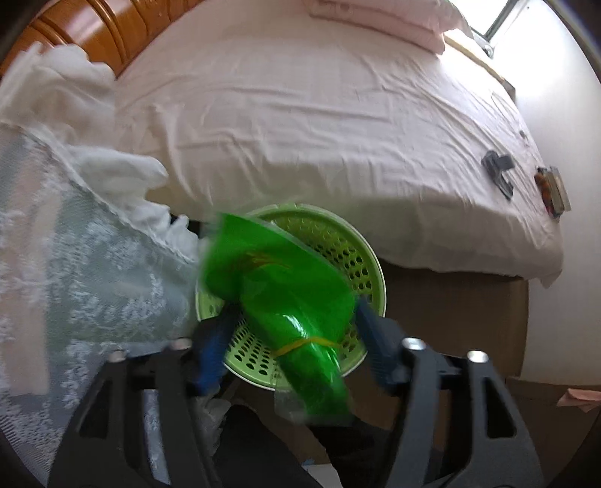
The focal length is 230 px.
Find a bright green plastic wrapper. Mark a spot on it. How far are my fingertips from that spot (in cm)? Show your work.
Where the fingertips would meet: at (296, 304), depth ≈ 13.1 cm
Bright green plastic wrapper: at (297, 302), depth ≈ 9.7 cm
Forward = object depth - fingertip depth = 9.7 - 13.1 = -3.4 cm
Right of the fingertips ≈ 0.1 cm
Down from the fingertips ≈ -1.0 cm
Total distance = sqrt(forward^2 + right^2 + down^2) = sqrt((-3.4)^2 + 0.1^2 + (-1.0)^2) = 3.5 cm
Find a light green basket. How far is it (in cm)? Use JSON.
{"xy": [326, 232], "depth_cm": 36.4}
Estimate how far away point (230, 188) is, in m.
0.380
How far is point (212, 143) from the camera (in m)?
0.378
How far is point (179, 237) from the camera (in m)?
0.273
